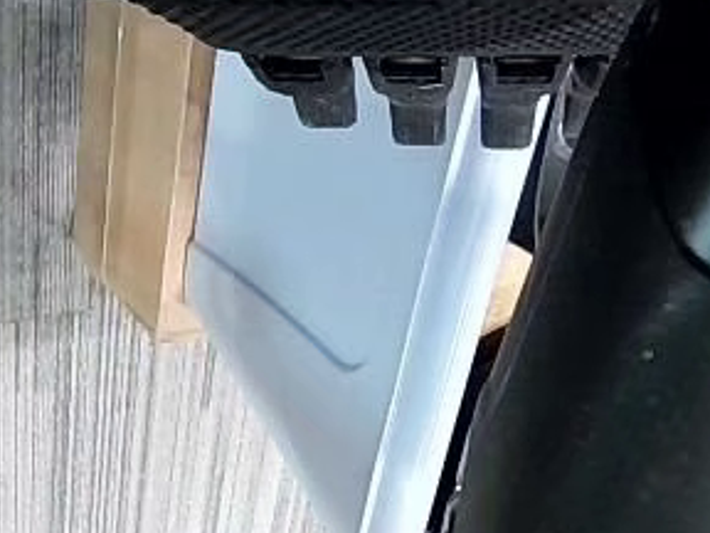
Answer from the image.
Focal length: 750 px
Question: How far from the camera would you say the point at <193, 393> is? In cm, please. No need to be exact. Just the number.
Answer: 85

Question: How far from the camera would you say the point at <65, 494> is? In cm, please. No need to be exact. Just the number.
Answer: 82

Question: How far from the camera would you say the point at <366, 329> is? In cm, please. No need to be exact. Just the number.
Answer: 38

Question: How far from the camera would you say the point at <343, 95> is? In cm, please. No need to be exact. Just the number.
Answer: 15

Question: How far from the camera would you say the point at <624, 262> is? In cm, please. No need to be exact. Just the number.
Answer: 6

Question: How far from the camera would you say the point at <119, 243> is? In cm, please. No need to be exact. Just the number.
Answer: 65

